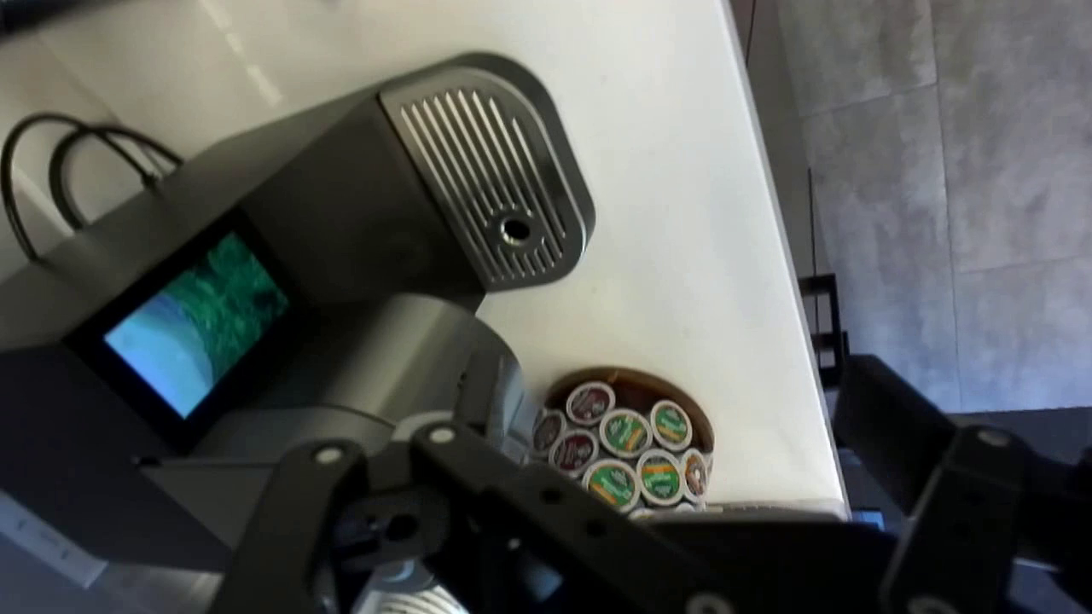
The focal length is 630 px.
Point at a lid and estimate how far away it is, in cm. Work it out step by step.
Pixel: (624, 427)
Edge pixels: (599, 436), (650, 430)
Apparent span = sqrt((650 - 599)**2 + (436 - 430)**2) = 51 px
Actual span ~ 4.9 cm
Depth = focal length * actual span / apparent span = 630 * 4.9 / 51 = 60.5 cm
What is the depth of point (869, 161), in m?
1.212
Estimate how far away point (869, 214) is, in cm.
127.9
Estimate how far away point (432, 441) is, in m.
0.113
